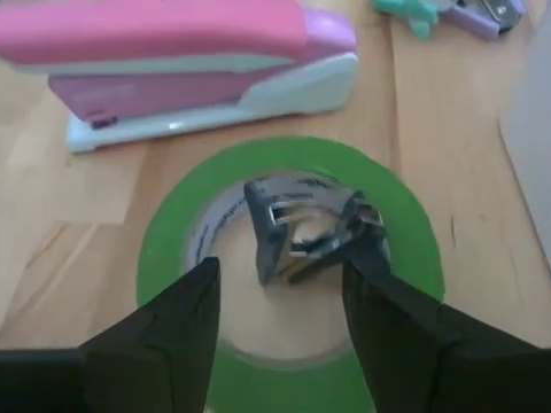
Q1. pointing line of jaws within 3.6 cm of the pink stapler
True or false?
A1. false

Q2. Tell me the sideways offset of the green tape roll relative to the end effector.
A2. 1.0 cm left

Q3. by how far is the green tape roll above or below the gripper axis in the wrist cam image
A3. 4.5 cm down

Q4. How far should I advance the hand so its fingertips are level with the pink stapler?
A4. approximately 9.1 cm

